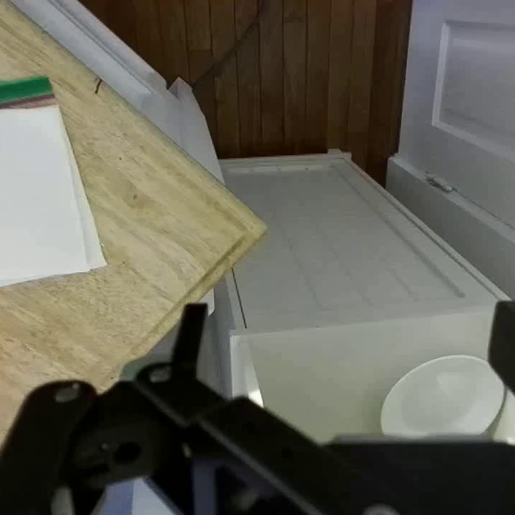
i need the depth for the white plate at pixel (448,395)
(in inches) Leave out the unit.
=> 27.5
